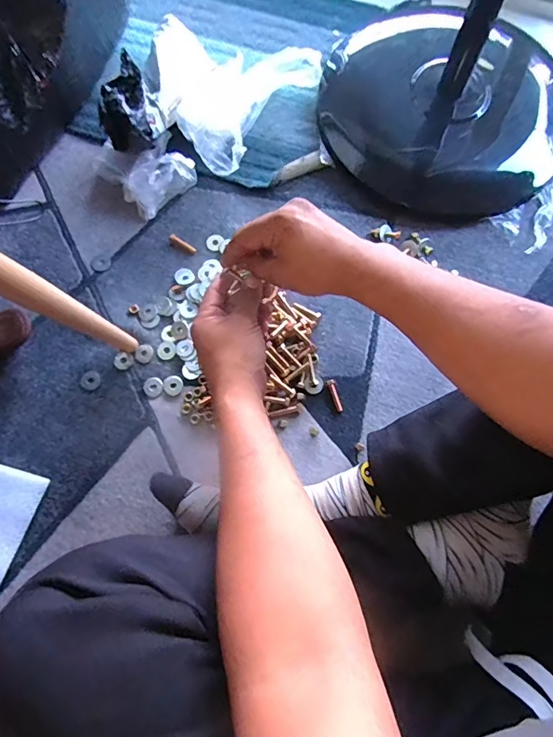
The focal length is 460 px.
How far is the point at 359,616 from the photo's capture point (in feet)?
1.019

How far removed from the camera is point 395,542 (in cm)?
43.0

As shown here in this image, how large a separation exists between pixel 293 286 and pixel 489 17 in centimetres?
40.5

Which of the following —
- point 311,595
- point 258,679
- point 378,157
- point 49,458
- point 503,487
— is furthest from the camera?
point 378,157

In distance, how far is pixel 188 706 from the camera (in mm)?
289

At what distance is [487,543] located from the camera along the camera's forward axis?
0.449m

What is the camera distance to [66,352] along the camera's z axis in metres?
0.599

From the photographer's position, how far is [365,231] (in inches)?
25.05

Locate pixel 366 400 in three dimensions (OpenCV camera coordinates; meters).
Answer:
(0.113, 0.040, 0.573)

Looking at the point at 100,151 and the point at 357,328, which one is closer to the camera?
the point at 357,328

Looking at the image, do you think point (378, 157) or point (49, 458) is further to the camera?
point (378, 157)

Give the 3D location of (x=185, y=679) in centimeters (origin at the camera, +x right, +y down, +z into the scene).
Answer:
(-5.9, 20.2, 29.5)

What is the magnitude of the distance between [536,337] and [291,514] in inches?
8.60

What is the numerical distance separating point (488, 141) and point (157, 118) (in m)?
0.559

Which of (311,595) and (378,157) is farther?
(378,157)

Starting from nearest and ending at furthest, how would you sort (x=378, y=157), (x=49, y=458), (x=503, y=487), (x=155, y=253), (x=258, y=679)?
(x=258, y=679), (x=503, y=487), (x=49, y=458), (x=155, y=253), (x=378, y=157)

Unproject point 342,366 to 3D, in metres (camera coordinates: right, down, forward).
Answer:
(0.085, -0.003, 0.586)

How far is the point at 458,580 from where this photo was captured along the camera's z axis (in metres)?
0.439

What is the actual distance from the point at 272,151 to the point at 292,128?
0.049 m

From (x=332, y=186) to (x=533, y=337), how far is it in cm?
41.8

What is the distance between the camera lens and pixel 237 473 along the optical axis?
362 millimetres

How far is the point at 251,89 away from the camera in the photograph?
2.119ft

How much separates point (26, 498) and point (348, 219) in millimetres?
548
